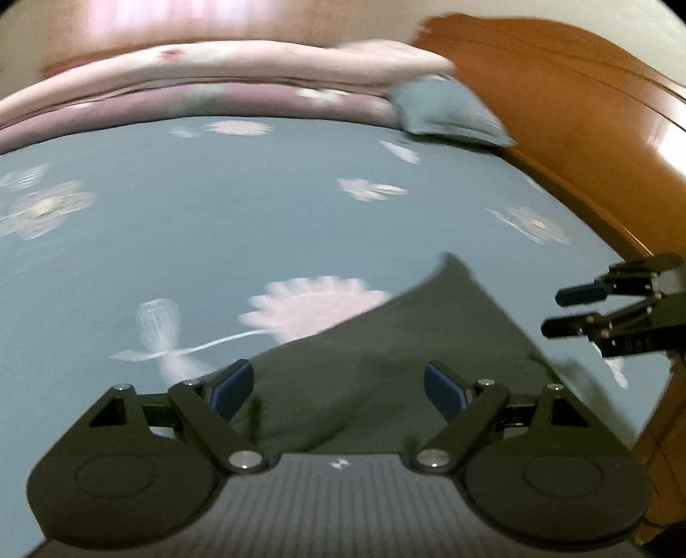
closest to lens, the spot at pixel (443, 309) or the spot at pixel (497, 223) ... the spot at pixel (443, 309)
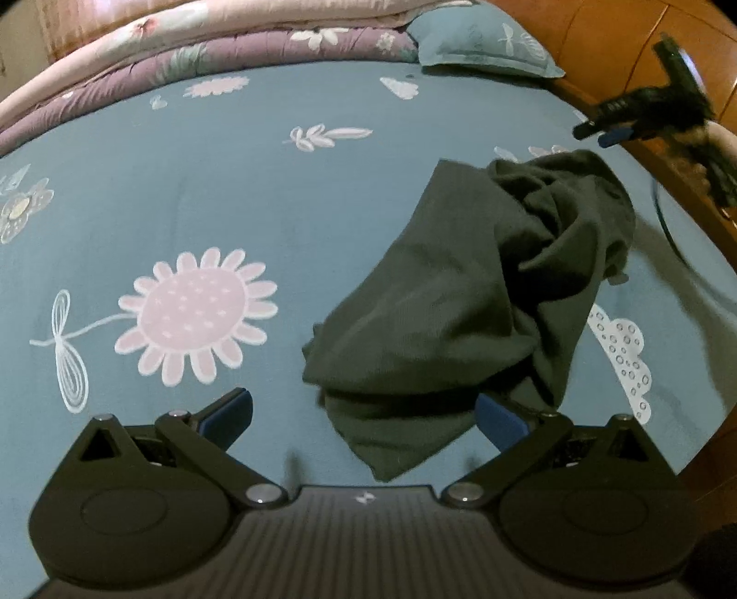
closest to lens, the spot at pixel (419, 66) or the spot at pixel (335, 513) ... the spot at pixel (335, 513)
